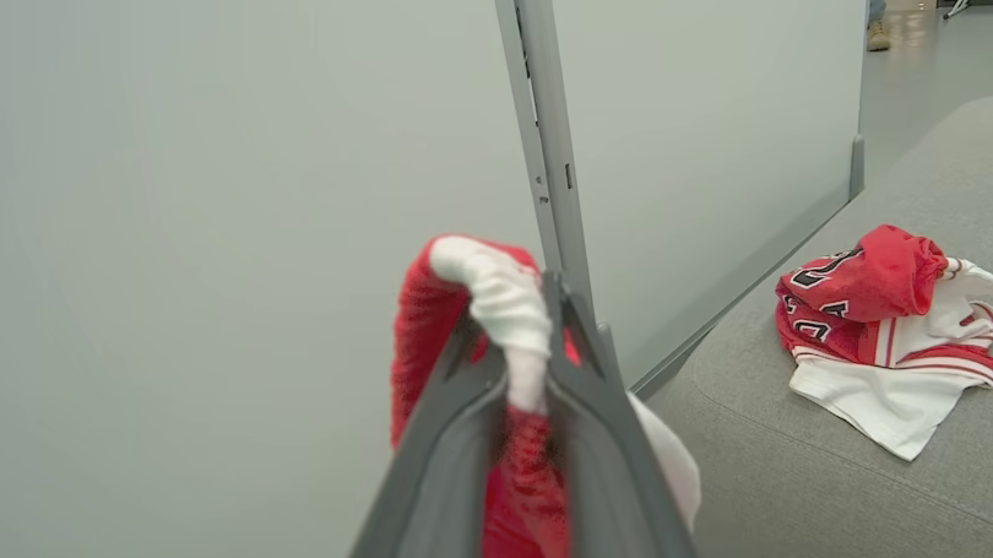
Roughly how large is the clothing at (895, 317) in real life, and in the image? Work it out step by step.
Real size ≈ 17.3 cm
Edges: (835, 414), (939, 249)
Apparent size = sqrt((939 - 835)^2 + (414 - 249)^2) = 195 px
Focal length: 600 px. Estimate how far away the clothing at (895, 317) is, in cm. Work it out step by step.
Depth = focal length * real size / apparent size = 600 * 17.3 / 195 = 53.2 cm
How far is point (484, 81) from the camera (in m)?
0.684
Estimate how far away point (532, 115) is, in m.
0.749
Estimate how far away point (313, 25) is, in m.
0.534
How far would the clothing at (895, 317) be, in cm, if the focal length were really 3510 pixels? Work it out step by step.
Depth = focal length * real size / apparent size = 3510 * 17.3 / 195 = 311.4 cm
